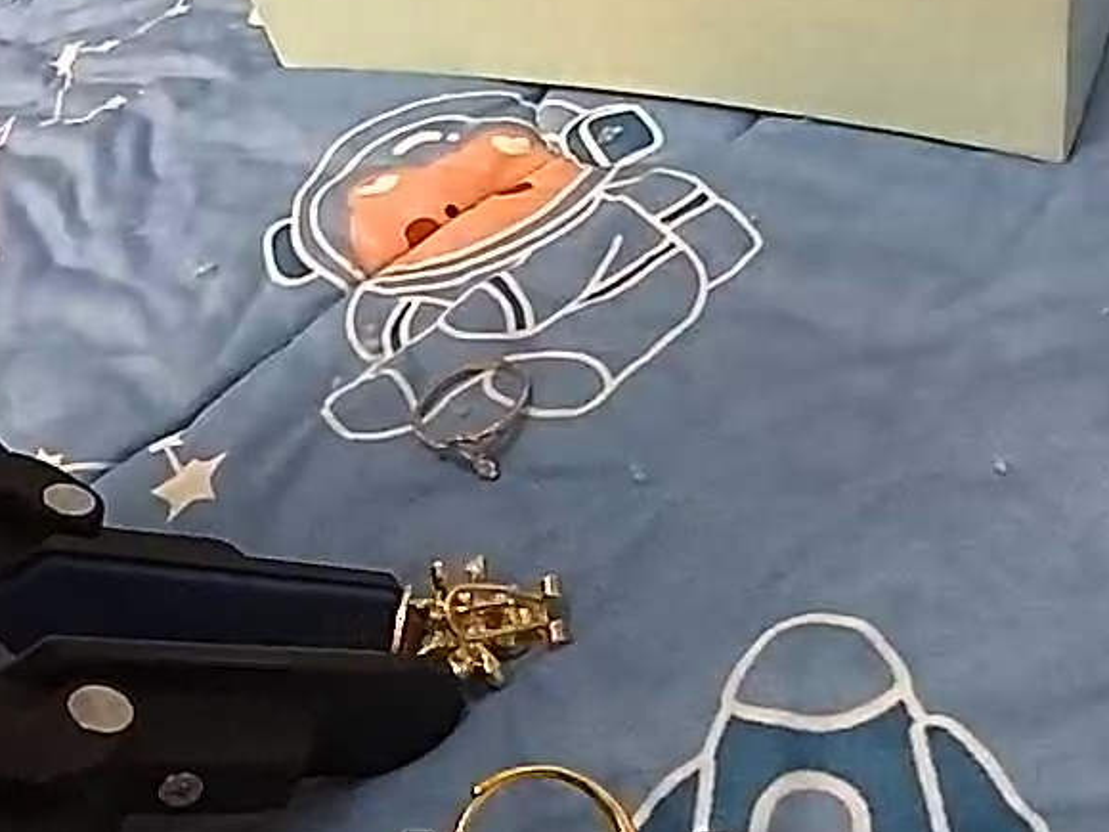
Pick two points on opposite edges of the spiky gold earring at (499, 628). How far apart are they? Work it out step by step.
Real size ≈ 2.2 cm
Edge pixels: (401, 604), (565, 644)
Size in pixels = √((565 - 401)² + (644 - 604)²) = 169 px
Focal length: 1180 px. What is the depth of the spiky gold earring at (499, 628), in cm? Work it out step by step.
Depth = focal length · real size / size in pixels = 1180 · 2.2 / 169 = 15.4 cm
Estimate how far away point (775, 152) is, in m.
0.210
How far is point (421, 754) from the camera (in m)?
0.143
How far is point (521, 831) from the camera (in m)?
0.134
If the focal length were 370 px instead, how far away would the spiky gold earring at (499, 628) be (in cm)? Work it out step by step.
Depth = focal length · real size / size in pixels = 370 · 2.2 / 169 = 4.8 cm
